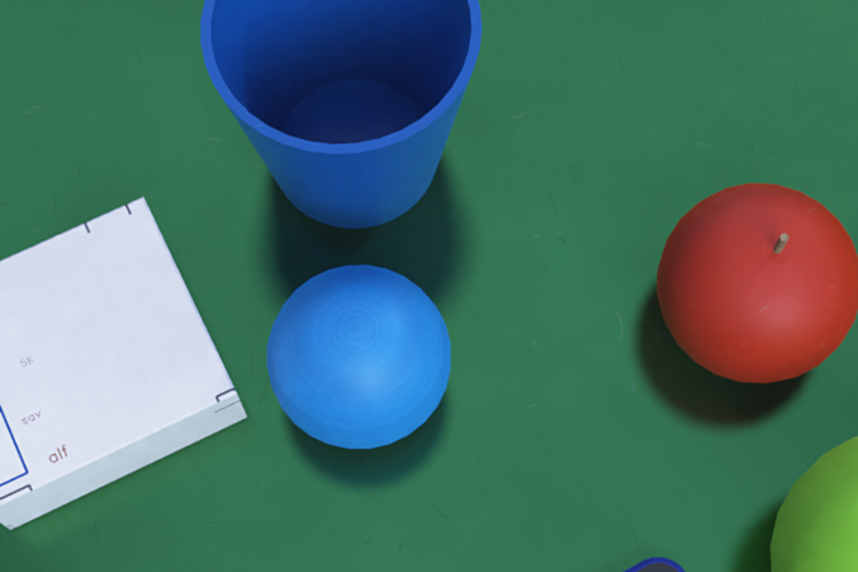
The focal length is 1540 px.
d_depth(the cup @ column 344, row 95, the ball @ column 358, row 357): 86 millimeters.
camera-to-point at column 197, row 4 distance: 551 millimeters.
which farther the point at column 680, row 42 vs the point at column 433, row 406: The point at column 680, row 42.
